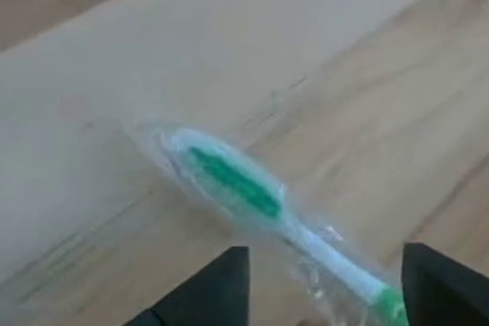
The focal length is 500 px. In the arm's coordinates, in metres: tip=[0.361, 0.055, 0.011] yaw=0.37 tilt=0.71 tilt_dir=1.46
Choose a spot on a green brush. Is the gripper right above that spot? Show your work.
Green brush: at (252, 198)
Going straight down, the gripper lands at: (293, 265)
Gap right in the image ≈ -0.013 m
Gap up in the image ≈ 0.016 m
Image right, in the arm's axes = (cos(yaw), sin(yaw)) = (cos(0.37), sin(0.37)) = (0.932, 0.362)
Image up, in the arm's axes = (-sin(yaw), cos(yaw)) = (-0.362, 0.932)
Move = gap right · image right + gap up · image up = -0.013 · (0.932, 0.362) + 0.016 · (-0.362, 0.932) = (-0.018, 0.010) m
New position = tip + move = (0.361, 0.055) + (-0.018, 0.010) = (0.343, 0.065) m
Distance to move = √((-0.018)² + 0.010²) = 0.021 m
Lined up (within 0.02 m)? 0.021 ≥ 0.02, so no
